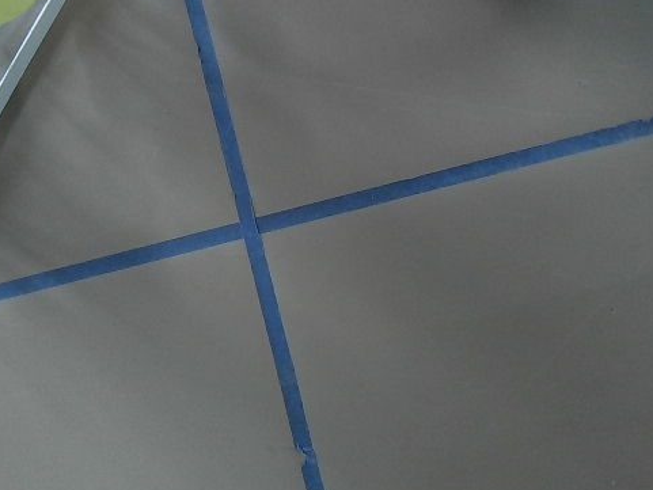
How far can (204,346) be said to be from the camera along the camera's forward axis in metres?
0.366

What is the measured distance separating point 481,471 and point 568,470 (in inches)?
1.91

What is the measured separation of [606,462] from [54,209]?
1.140 feet

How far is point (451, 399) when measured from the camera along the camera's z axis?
0.367m

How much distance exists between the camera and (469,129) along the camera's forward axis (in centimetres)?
36.4

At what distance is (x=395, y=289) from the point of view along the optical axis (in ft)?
1.200

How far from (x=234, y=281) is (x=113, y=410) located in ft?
0.340

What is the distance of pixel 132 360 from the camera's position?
1.201ft

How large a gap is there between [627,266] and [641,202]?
37mm

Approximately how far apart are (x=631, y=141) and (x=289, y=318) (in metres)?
0.218

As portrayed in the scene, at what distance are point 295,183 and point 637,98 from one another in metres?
0.200

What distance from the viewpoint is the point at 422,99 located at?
14.30 inches

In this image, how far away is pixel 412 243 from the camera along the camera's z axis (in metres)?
0.365

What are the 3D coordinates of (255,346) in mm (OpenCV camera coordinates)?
(-41, 59, 366)

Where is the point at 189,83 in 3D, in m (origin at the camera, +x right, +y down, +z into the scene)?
(-0.080, -0.094, 0.362)

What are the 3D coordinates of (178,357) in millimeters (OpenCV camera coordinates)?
(-86, 66, 366)

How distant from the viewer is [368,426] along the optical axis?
36.7 centimetres

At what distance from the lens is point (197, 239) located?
0.365 m
